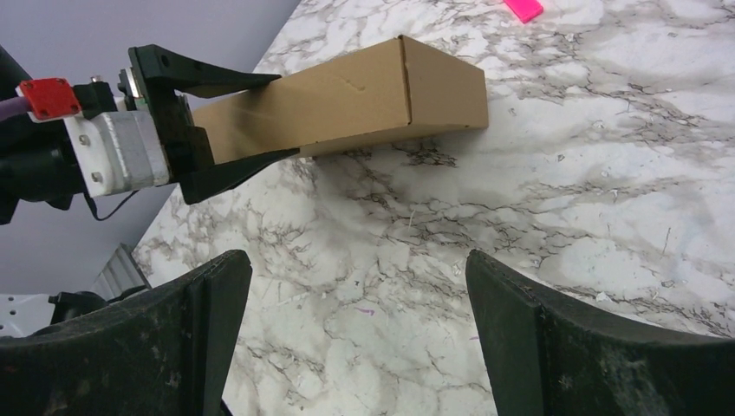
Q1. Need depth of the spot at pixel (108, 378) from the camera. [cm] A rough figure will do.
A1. 7 cm

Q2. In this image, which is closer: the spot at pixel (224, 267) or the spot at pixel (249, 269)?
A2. the spot at pixel (224, 267)

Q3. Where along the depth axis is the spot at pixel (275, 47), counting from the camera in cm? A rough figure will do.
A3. 77 cm

